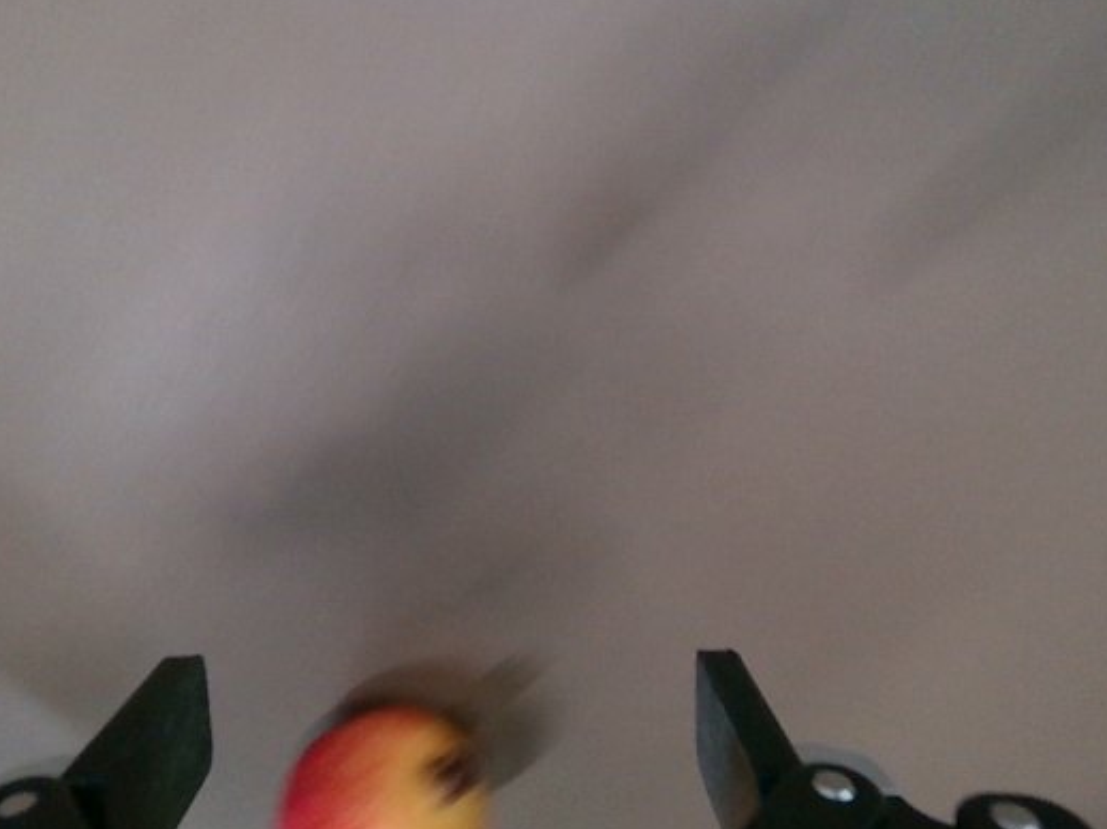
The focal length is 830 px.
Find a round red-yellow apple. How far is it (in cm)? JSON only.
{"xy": [385, 795], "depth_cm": 29.2}
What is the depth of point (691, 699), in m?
0.318
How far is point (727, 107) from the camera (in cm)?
23.4
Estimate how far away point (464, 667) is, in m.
0.321
